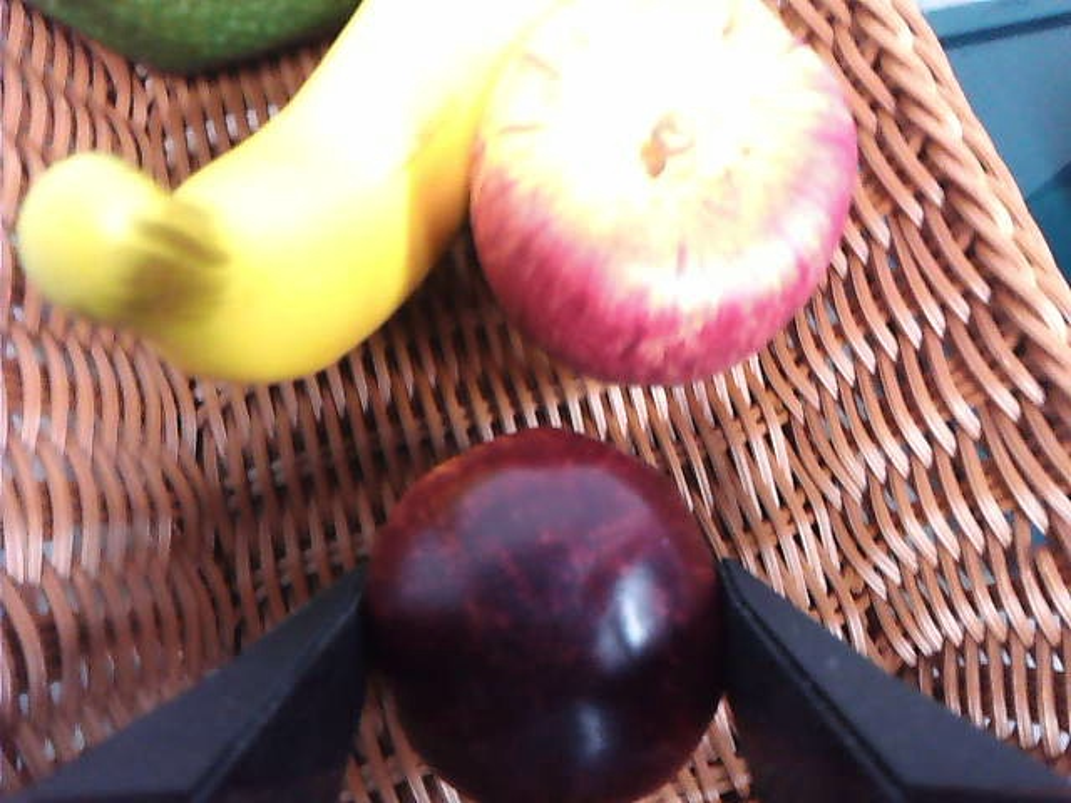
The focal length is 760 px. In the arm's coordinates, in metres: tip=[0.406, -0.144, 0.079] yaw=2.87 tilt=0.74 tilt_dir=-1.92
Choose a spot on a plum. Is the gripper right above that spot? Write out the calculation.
Plum: at (546, 616)
Where the gripper would land: (554, 585)
Error right in the image ≈ -0.002 m
Error up in the image ≈ -0.007 m
Image right, in the arm's axes = (cos(yaw), sin(yaw)) = (cos(2.87), sin(2.87)) = (-0.963, 0.268)
Image up, in the arm's axes = (-sin(yaw), cos(yaw)) = (-0.268, -0.963)
Move = error right × image right + error up × image up = -0.002 × (-0.963, 0.268) + (-0.007) × (-0.268, -0.963) = (0.004, 0.006) m
Target = tip + move = (0.406, -0.144) + (0.004, 0.006) = (0.410, -0.138) m
Distance to move = √(0.004² + 0.006²) = 0.007 m
Lined up (within 0.02 m)? 0.007 < 0.02, so yes
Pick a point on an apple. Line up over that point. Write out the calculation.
Apple: at (663, 176)
Where the gripper would land: (554, 585)
Error right in the image ≈ 0.017 m
Error up in the image ≈ 0.062 m
Image right, in the arm's axes = (cos(yaw), sin(yaw)) = (cos(2.87), sin(2.87)) = (-0.963, 0.268)
Image up, in the arm's axes = (-sin(yaw), cos(yaw)) = (-0.268, -0.963)
Move = error right × image right + error up × image up = 0.017 × (-0.963, 0.268) + 0.062 × (-0.268, -0.963) = (-0.033, -0.055) m
Target = tip + move = (0.406, -0.144) + (-0.033, -0.055) = (0.373, -0.199) m
Distance to move = √((-0.033)² + (-0.055)²) = 0.064 m
Lined up already (within 0.02 m)? 0.064 ≥ 0.02, so no
